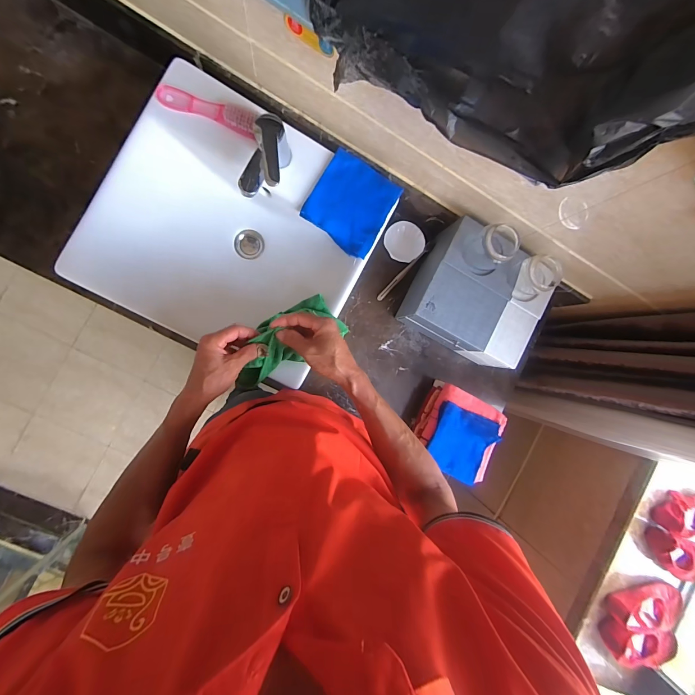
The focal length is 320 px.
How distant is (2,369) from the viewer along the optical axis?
120.4 centimetres

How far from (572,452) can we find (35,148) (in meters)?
1.377

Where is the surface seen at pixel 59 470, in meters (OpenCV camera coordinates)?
(-1.090, 0.466, 1.208)

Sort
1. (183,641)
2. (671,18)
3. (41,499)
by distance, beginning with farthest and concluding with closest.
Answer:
1. (41,499)
2. (671,18)
3. (183,641)

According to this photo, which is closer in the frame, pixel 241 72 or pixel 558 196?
pixel 558 196

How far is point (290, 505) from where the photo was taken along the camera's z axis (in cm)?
28.8

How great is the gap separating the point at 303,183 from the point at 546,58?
1.343 feet

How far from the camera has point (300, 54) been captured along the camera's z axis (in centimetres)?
49.8

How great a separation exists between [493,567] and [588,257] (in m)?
0.592

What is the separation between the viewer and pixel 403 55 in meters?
0.391

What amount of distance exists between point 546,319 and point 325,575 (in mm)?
864

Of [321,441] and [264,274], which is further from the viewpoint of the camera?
[264,274]

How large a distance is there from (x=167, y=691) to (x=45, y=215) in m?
0.823

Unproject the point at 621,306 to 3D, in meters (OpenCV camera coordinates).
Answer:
(0.607, -0.092, 0.709)

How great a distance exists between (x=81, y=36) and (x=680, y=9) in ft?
3.190

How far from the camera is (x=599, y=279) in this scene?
66.2 cm

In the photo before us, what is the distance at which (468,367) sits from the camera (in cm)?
79.6

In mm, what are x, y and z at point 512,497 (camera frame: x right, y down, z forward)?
(484, 441, 938)

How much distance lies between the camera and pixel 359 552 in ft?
0.818

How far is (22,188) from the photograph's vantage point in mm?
620

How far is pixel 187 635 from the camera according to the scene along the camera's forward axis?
20.1 centimetres

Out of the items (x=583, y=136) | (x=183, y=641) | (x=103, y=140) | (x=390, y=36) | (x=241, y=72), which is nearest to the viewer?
(x=183, y=641)

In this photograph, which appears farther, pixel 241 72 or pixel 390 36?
pixel 241 72
